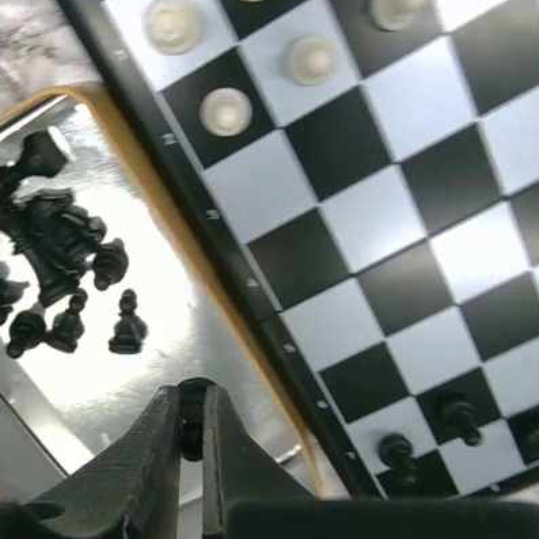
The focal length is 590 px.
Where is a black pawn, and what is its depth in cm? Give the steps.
Position in the image: (67, 330)
Opposite edges: (56, 349), (85, 292)
Apparent size = sqrt((85 - 56)^2 + (349 - 292)^2) = 64 px
Physical size ≈ 2.7 cm
Depth = focal length * physical size / apparent size = 590 * 2.7 / 64 = 24.9 cm
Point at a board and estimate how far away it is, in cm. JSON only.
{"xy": [490, 213], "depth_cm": 22.3}
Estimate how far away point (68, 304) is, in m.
0.247
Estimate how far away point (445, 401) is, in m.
0.257
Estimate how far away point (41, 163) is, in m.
0.213
